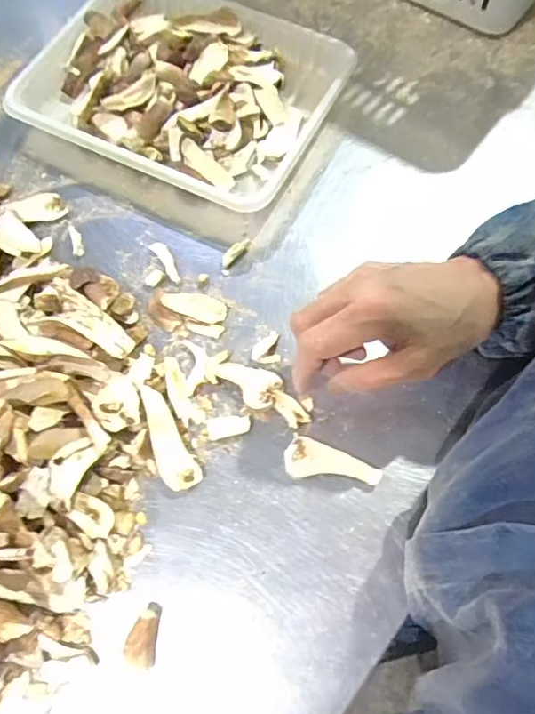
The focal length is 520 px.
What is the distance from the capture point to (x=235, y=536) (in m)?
0.350

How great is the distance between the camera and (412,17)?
1.739ft

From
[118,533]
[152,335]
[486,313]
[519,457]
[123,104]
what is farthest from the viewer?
[123,104]

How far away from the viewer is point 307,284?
42.8cm

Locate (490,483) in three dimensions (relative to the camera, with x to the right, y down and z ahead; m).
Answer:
(0.110, 0.062, 0.255)

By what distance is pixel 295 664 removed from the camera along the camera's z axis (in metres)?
0.320

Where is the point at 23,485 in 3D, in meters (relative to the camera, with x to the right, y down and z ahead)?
(-0.146, 0.077, 0.307)

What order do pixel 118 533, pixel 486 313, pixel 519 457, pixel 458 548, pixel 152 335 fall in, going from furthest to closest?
pixel 152 335 > pixel 118 533 > pixel 486 313 > pixel 458 548 > pixel 519 457

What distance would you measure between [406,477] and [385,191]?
0.833ft

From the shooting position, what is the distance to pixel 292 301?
0.418 metres

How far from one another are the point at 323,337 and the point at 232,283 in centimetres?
14.6

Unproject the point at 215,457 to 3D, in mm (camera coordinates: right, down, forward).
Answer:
(-37, 72, 369)

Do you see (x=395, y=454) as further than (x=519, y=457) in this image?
Yes

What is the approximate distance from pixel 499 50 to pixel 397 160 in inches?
6.28

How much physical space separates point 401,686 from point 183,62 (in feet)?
1.743

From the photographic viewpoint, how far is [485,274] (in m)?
0.302

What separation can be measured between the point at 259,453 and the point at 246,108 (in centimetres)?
29.9

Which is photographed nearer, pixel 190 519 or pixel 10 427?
pixel 10 427

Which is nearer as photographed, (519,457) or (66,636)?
(519,457)

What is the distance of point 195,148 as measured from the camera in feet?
1.449

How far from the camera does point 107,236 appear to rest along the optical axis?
444 mm

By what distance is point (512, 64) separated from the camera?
49.8cm

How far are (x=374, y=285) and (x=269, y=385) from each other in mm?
121
